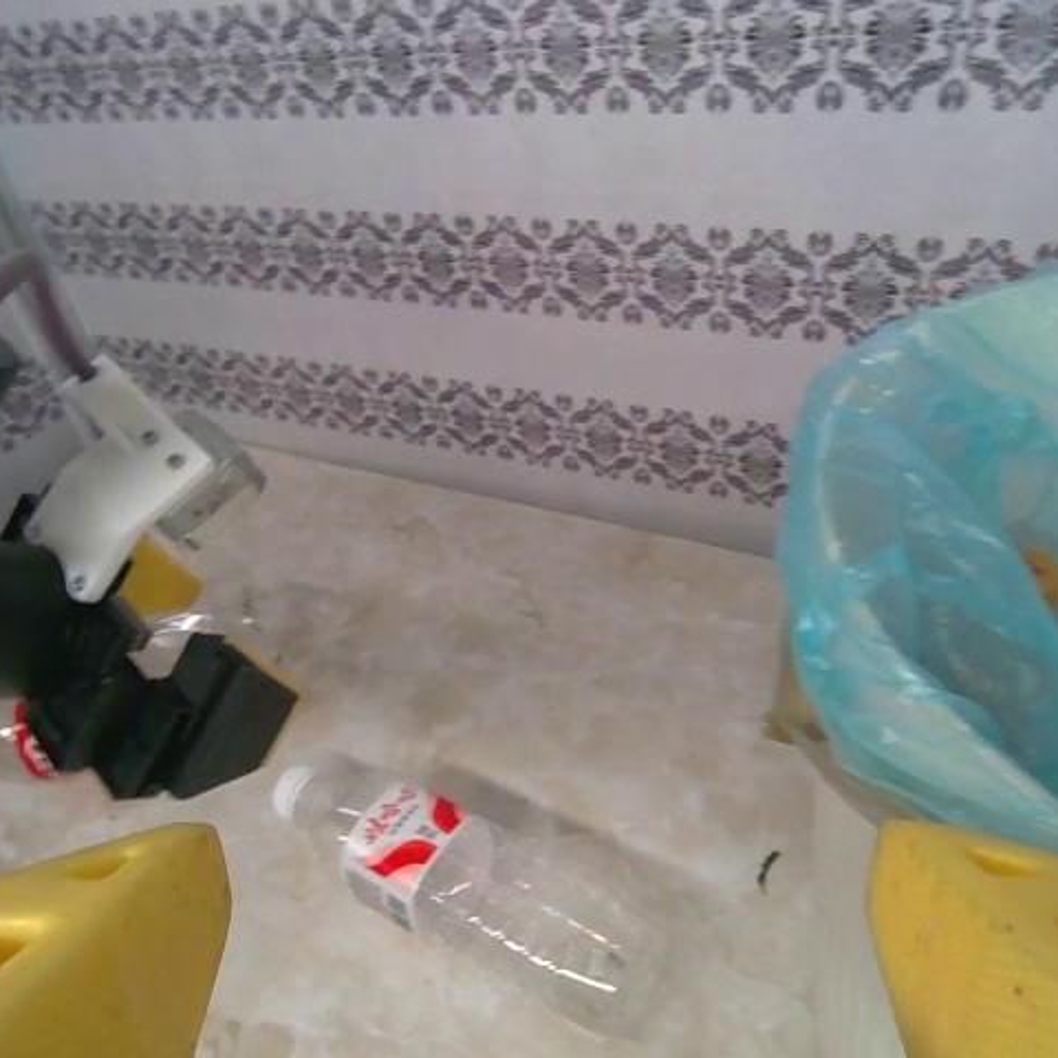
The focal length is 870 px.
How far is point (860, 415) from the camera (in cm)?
24.3
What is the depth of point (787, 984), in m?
0.41
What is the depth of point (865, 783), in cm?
18.5
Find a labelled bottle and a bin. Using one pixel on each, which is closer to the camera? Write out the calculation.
Labelled bottle: at (474, 871), depth ≈ 42.3 cm
Bin: at (878, 543), depth ≈ 19.9 cm
Comparison: 19.9 < 42.3
Closer to the camera: bin
